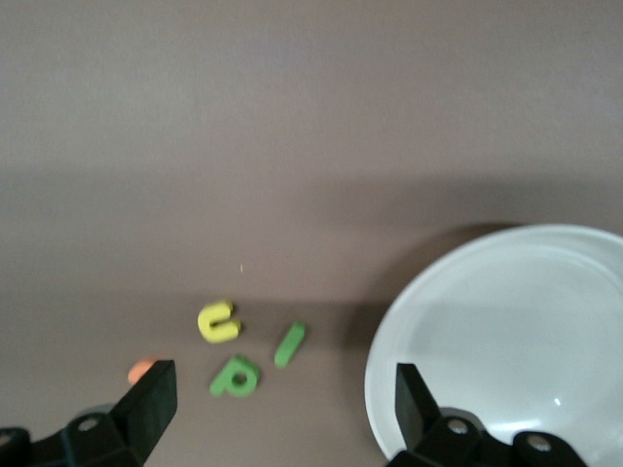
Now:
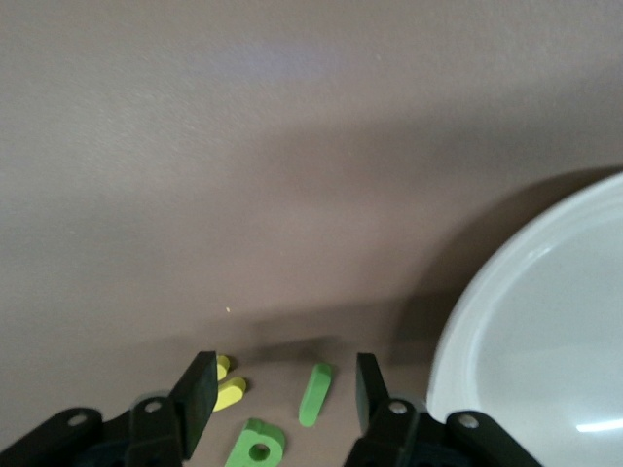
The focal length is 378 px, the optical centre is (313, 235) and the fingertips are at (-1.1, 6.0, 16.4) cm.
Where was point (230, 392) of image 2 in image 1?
[229, 328]
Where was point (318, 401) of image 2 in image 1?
[291, 350]
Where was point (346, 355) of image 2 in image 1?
[317, 319]
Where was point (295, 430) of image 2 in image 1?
[269, 369]
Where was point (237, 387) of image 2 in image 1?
[234, 326]
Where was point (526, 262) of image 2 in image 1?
[443, 282]
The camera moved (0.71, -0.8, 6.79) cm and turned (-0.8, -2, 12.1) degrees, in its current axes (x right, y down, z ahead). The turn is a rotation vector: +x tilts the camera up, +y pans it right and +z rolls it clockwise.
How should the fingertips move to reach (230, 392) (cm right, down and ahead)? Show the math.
Same point in image 1: (229, 328)
Lens distortion: small
With the camera's turn undone = (229, 328) rotated by (0.8, 2, -12.1) degrees = (263, 336)
Disparity in y = 336 - 392 = -56 px
Pixels from centre = 336 - 235 = 101 px
Depth = (focal length × move down - pixels from centre × move ahead) / disparity = (378 × (-0.8) - 101 × 6.79) / (-56) = (-302.4 - 685.79) / (-56) = -988.19 / (-56) = 17.6 cm
Right of the camera = (x - centre x) × depth / focal length = (230 - 313) × 17.6 / 378 = -3.9 cm
Down from the camera = (y - centre y) × depth / focal length = (392 - 235) × 17.6 / 378 = 7.3 cm
From the fingertips = (right, down, depth) - fingertips = (-3.9, 7.3, 17.6) - (-1.1, 6.0, 16.4) = (-2.8, 1.3, 1.2) cm
Would the fingertips close on that exact spot? maybe
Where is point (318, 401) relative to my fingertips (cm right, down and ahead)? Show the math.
Same point in image 1: (291, 350)
Lens distortion: small
With the camera's turn undone = (291, 350) rotated by (0.8, 2, -12.1) degrees = (328, 345)
Disparity in y = 345 - 401 = -56 px
Pixels from centre = 345 - 235 = 110 px
Depth = (focal length × move down - pixels from centre × move ahead) / disparity = (378 × (-0.8) - 110 × 6.79) / (-56) = (-302.4 - 746.9) / (-56) = -1049.3 / (-56) = 18.7 cm
Right of the camera ≈ 0.2 cm
Down from the camera ≈ 8.4 cm
From the fingertips = (right, down, depth) - fingertips = (0.2, 8.4, 18.7) - (-1.1, 6.0, 16.4) = (1.3, 2.4, 2.3) cm
Would the fingertips close on that exact spot? no
